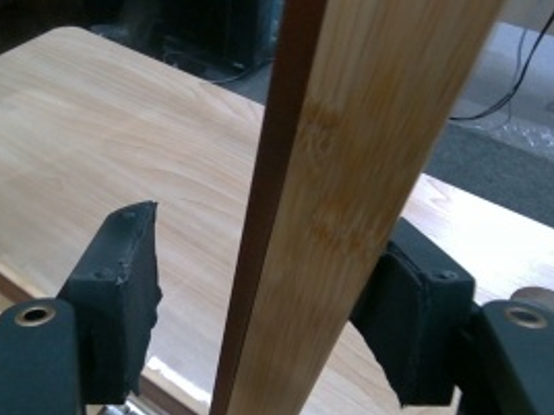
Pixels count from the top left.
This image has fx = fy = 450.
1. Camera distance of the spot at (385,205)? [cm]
6.5 centimetres
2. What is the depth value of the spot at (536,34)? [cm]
133.4 centimetres
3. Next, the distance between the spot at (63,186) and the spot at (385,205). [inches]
13.1 inches
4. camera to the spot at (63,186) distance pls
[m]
0.340 metres
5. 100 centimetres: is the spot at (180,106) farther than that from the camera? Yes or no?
no
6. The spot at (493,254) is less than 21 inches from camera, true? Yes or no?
yes
